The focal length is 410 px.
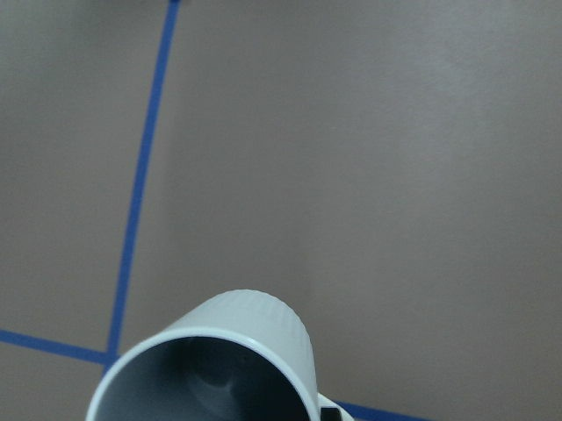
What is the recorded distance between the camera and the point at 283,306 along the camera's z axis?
191 mm

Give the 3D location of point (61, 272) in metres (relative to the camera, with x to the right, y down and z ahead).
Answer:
(-0.188, 0.054, 0.347)

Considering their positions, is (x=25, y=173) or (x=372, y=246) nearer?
(x=372, y=246)

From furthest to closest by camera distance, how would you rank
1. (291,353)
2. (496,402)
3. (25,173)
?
(25,173) → (496,402) → (291,353)

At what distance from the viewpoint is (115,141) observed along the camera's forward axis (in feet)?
1.162

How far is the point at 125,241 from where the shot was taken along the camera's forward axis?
344mm

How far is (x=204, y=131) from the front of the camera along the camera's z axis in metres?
0.347

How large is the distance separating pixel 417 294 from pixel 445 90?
16.6cm

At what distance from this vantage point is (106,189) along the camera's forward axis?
35.1 centimetres

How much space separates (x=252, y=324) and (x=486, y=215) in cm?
24.5

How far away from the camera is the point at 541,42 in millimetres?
327

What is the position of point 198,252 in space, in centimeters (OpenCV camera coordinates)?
(-7.0, 3.6, 33.7)

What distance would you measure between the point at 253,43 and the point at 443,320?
10.88 inches

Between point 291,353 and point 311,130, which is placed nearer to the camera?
point 291,353

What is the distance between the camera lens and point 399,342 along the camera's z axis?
0.314 meters

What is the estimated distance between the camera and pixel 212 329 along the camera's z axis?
13.3 cm

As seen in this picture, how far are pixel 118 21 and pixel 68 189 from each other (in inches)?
6.22

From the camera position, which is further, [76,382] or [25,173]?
[25,173]

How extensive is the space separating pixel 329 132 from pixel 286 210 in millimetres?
75

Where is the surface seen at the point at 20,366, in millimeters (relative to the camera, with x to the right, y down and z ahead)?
(-221, 133, 342)

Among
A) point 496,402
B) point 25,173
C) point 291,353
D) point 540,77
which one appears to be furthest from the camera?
point 25,173

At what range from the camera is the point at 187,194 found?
1.125 feet

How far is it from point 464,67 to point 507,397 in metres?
0.260
